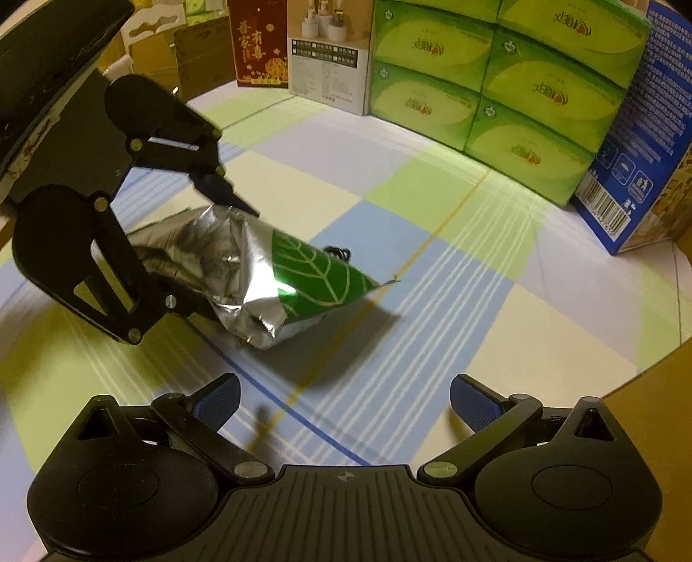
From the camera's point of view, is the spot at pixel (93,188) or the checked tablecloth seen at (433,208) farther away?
the checked tablecloth seen at (433,208)
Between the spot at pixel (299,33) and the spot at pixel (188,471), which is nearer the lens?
the spot at pixel (188,471)
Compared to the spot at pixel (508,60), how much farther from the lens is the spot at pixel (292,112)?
0.152m
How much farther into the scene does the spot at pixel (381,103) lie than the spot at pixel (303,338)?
0.146m
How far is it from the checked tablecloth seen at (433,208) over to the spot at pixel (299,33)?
0.301m
